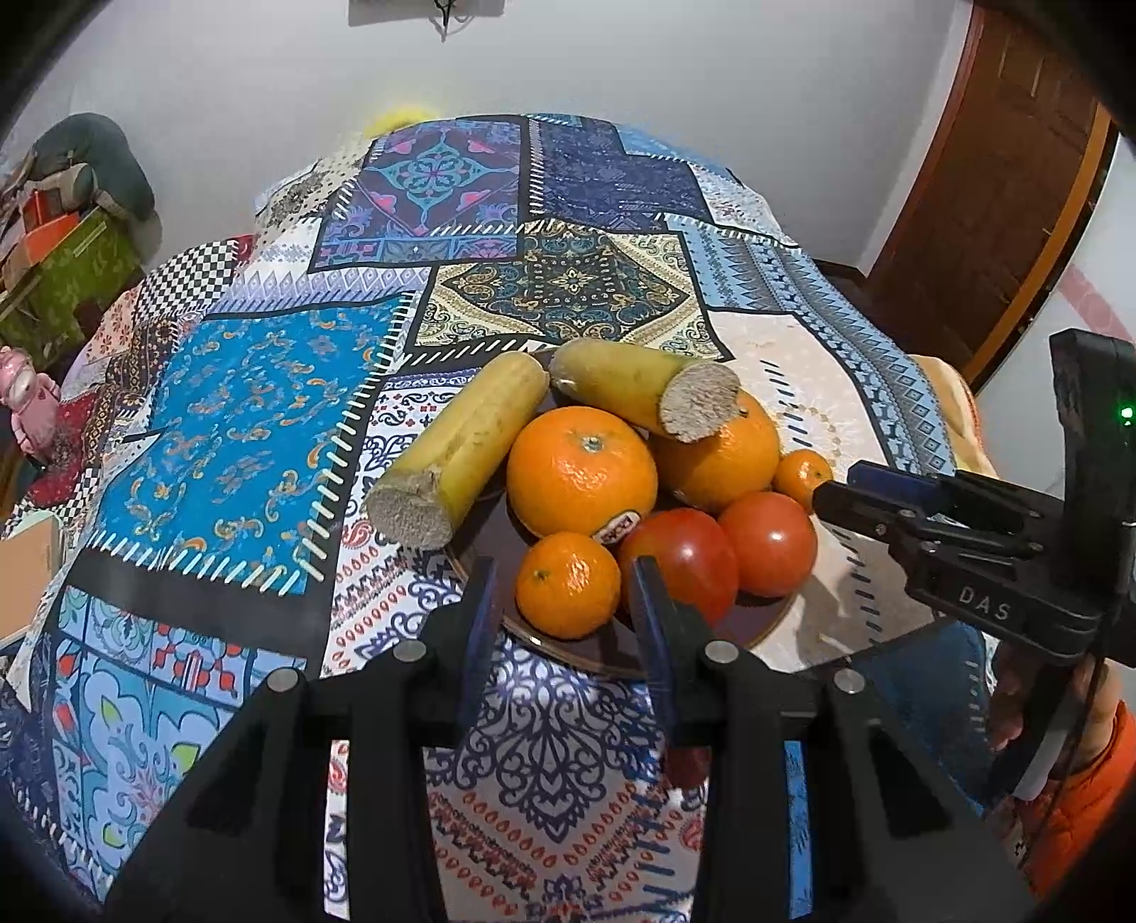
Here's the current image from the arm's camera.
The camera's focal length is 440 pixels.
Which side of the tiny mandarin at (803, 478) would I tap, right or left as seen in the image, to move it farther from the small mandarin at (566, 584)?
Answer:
left
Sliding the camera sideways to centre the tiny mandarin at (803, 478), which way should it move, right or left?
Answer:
right
